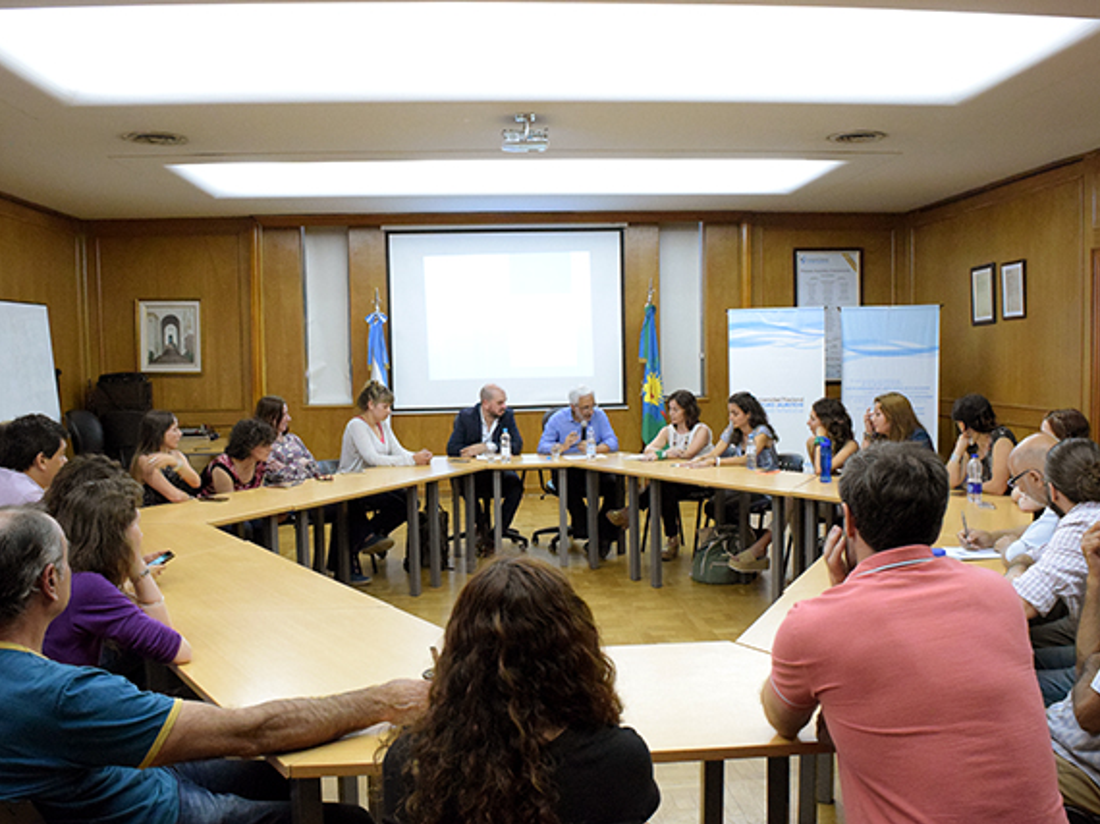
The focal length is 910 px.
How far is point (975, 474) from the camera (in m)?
4.711
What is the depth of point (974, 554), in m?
3.365
